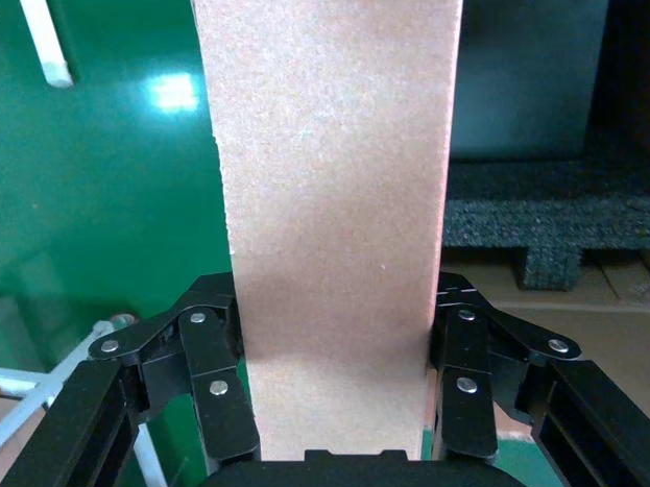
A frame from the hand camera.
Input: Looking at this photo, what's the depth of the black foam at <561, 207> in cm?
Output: ~36.0 cm
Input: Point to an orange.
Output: No orange in view, so I can't say.
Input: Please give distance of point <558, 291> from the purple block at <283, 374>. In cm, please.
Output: No purple block in view, so I can't say.
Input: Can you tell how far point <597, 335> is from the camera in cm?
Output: ~34.8 cm
